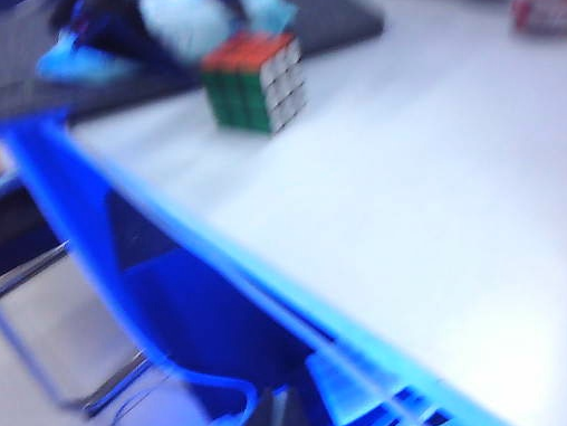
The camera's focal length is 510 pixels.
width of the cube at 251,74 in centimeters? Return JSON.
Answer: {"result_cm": 7.7}
